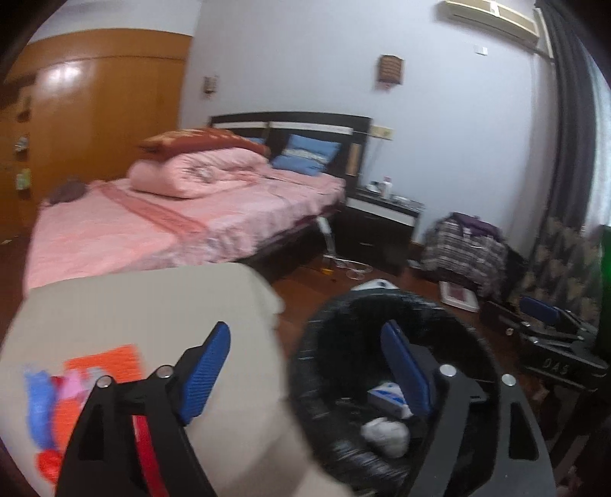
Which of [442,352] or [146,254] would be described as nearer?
[442,352]

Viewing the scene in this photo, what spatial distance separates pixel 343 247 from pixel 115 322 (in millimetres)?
1463

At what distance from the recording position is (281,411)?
8.54 inches

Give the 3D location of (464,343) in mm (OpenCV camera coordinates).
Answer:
(286, 147, 330)

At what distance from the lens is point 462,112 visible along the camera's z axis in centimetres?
113.9

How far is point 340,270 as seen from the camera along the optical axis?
1.482 meters

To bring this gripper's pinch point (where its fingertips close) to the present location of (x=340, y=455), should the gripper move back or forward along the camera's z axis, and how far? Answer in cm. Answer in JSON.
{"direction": "forward", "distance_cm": 2.6}

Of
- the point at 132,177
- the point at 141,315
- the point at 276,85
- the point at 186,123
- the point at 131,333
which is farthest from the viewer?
the point at 186,123

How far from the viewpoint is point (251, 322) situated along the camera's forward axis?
1.104 ft

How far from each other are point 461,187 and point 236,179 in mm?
1527

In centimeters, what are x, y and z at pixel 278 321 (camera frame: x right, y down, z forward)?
(-12.0, 27.3, 103.0)

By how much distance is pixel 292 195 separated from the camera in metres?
1.275

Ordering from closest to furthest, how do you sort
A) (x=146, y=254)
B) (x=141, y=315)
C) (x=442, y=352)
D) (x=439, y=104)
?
1. (x=141, y=315)
2. (x=442, y=352)
3. (x=146, y=254)
4. (x=439, y=104)

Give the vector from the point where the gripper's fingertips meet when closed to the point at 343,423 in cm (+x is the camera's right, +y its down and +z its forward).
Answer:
(3.8, 12.7, 5.9)

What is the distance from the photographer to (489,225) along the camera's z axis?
1.199 metres

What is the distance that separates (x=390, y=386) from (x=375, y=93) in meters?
1.869

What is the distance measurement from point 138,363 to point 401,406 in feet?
1.326

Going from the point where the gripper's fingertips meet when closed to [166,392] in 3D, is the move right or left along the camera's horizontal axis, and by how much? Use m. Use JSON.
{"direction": "left", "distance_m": 0.047}

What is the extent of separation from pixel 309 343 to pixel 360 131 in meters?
1.717

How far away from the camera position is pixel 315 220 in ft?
4.633

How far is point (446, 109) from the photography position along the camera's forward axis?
1.192 metres

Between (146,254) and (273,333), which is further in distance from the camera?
(146,254)

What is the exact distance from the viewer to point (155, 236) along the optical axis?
26.07 inches

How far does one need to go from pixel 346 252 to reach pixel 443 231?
0.680 metres

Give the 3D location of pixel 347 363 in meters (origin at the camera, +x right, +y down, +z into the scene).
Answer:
(0.072, 0.175, 0.372)

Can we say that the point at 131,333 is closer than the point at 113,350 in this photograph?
No

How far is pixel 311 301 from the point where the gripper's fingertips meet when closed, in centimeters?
106.6
